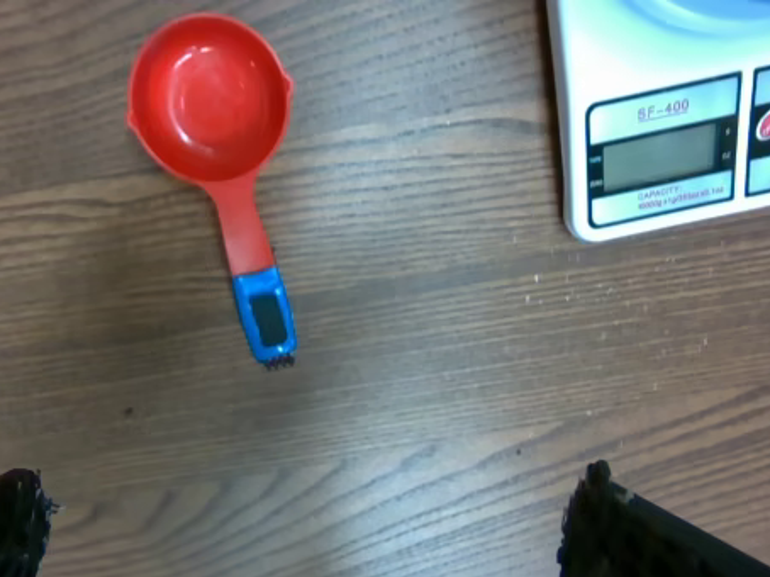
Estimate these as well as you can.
Not the length, the width: how wide is the display at (665,155) in millimeters? 21 millimetres.
Work out how far the display at (665,155) is from the camera's viewpoint. (Unit: millimeters) 241 millimetres.
what length is the display at (665,155)
(Unit: millimeters) 51 millimetres.
How far does the scoop at (209,82) lie from the point of view of this shot in millimeters? 238 millimetres.
Next, the distance between the white scale at (708,84) and the scoop at (209,82). (Unit: millimeters) 213 millimetres.
